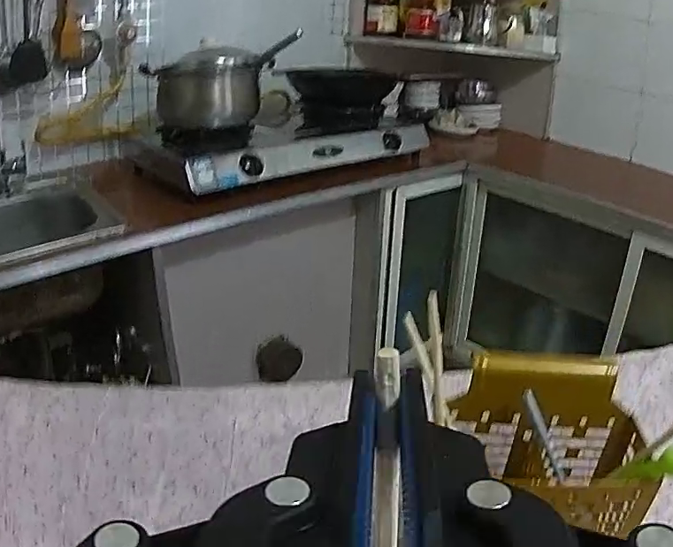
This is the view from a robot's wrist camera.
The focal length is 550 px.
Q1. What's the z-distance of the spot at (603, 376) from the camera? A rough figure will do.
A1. 14 inches

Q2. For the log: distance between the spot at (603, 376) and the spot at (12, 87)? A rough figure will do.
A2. 52 inches

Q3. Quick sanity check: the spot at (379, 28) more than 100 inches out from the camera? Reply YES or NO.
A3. NO

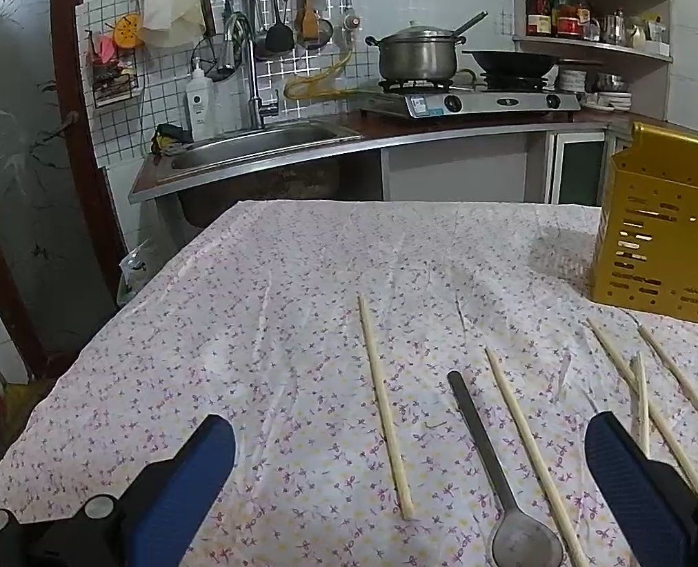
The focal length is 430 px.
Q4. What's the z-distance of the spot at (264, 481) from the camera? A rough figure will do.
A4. 9 inches

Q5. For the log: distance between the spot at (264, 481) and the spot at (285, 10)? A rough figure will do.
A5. 56 inches

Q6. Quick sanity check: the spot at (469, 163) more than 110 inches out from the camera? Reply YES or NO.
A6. NO

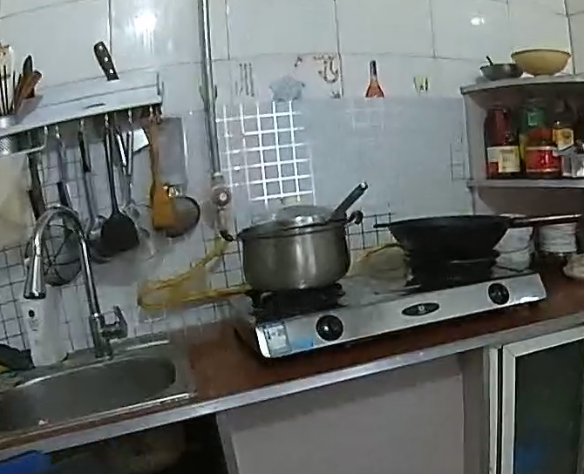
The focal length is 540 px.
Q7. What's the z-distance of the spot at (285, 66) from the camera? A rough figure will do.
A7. 60 inches

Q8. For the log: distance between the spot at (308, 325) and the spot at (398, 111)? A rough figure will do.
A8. 34 inches

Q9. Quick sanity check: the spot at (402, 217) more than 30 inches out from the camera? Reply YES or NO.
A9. YES

